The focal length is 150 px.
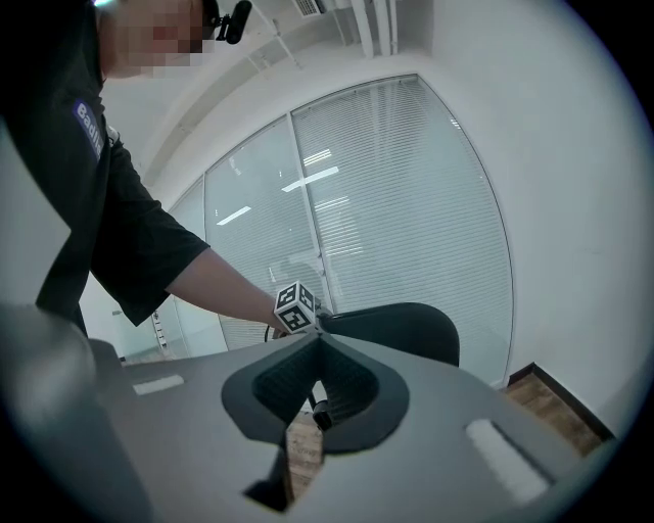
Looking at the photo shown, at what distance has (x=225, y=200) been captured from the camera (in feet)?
3.73

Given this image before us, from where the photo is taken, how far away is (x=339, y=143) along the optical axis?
0.85 m

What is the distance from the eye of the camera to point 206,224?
121.7cm

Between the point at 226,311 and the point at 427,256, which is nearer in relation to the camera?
the point at 226,311

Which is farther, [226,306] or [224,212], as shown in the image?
[224,212]

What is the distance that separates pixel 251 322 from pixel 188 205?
1.47 meters

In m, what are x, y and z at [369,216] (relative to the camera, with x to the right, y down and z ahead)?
(0.243, -0.240, 0.816)

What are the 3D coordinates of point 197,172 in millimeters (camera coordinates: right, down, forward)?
(-1372, -941, 1244)

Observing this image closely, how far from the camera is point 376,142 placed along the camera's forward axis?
2.577 feet

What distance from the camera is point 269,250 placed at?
1.01 metres

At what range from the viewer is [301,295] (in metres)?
0.33

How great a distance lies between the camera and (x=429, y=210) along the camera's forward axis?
0.71 meters

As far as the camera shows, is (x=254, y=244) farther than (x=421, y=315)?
Yes

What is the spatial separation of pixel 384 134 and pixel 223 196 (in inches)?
52.47

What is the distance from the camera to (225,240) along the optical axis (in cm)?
113.6

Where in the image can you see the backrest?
(405, 326)

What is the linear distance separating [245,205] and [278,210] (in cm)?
31.6

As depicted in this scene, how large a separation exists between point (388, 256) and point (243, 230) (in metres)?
1.02
